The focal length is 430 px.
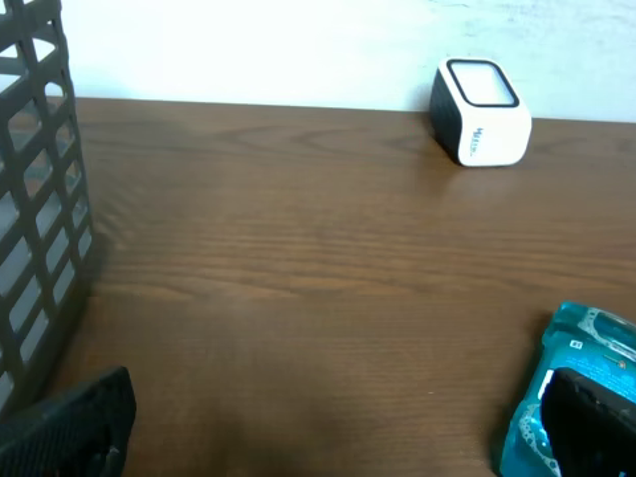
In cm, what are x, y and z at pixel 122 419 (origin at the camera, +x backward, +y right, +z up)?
(-9.8, -4.4, -4.1)

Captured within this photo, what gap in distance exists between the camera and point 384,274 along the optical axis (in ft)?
1.10

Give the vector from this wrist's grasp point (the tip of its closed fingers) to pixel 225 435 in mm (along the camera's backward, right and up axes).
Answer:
(-134, -52, -71)

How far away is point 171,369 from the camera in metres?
0.26

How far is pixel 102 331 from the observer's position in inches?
10.84

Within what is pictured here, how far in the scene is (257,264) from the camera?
33.4 cm

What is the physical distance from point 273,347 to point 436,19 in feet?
1.51

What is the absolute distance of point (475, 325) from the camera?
303 millimetres

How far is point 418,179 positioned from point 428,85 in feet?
0.64

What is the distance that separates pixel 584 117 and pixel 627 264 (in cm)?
35.5

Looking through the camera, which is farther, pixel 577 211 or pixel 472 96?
pixel 472 96

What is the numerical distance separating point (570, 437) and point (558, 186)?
1.494 feet

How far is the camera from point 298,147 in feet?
1.60

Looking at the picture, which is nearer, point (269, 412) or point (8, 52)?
point (8, 52)

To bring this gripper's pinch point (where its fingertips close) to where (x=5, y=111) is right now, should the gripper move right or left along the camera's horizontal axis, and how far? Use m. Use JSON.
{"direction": "left", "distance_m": 0.121}

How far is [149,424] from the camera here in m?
0.23

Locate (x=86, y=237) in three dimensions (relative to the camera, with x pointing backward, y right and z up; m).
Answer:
(-0.264, -0.139, 0.000)

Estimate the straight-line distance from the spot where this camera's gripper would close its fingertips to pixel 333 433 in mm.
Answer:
157

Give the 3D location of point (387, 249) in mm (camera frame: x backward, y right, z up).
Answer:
(-361, 59, -10)

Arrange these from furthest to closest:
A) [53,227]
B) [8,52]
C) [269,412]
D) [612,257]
[612,257] > [269,412] > [53,227] > [8,52]

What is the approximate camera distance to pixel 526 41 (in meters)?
0.55

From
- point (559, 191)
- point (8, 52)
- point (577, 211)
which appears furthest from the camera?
point (559, 191)

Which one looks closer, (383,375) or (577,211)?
(383,375)

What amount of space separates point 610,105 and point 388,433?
63.4cm

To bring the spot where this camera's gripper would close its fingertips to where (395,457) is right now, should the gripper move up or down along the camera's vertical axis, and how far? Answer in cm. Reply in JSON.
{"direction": "down", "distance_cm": 8.3}

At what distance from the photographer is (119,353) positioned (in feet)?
0.87

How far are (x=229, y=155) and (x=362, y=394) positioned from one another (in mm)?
299
